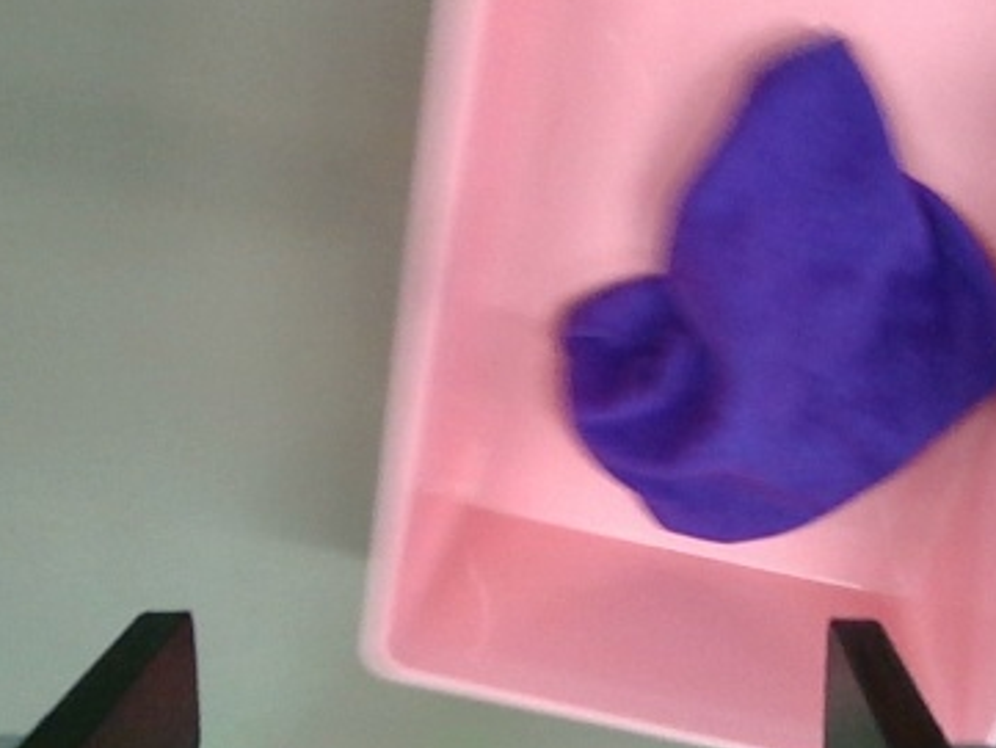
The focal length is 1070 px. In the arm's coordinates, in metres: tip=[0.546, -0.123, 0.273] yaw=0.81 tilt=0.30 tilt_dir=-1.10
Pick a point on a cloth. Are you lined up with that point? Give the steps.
Cloth: pixel (809, 304)
Where the gripper would land: (629, 130)
Error right in the picture ≈ 0.072 m
Error up in the picture ≈ -0.063 m
Picture right, in the arm's axes = (cos(yaw), sin(yaw)) = (cos(0.81), sin(0.81)) = (0.689, 0.724)
Picture up, in the arm's axes = (-sin(yaw), cos(yaw)) = (-0.724, 0.689)
Move = error right * picture right + error up * picture up = 0.072 * (0.689, 0.724) + (-0.063) * (-0.724, 0.689) = (0.095, 0.009) m
New position = tip + move = (0.546, -0.123) + (0.095, 0.009) = (0.641, -0.114) m
Distance to move = sqrt(0.095^2 + 0.009^2) = 0.095 m
Lined up (within 0.02 m)? 0.095 >= 0.02, so no
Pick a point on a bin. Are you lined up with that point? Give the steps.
Bin: pixel (429, 280)
Where the gripper would land: (629, 130)
Error right in the picture ≈ -0.061 m
Error up in the picture ≈ -0.025 m
Picture right, in the arm's axes = (cos(yaw), sin(yaw)) = (cos(0.81), sin(0.81)) = (0.689, 0.724)
Picture up, in the arm's axes = (-sin(yaw), cos(yaw)) = (-0.724, 0.689)
Move = error right * picture right + error up * picture up = -0.061 * (0.689, 0.724) + (-0.025) * (-0.724, 0.689) = (-0.024, -0.061) m
New position = tip + move = (0.546, -0.123) + (-0.024, -0.061) = (0.522, -0.184) m
Distance to move = sqrt((-0.024)^2 + (-0.061)^2) = 0.066 m
Lined up (within 0.02 m)? 0.066 >= 0.02, so no
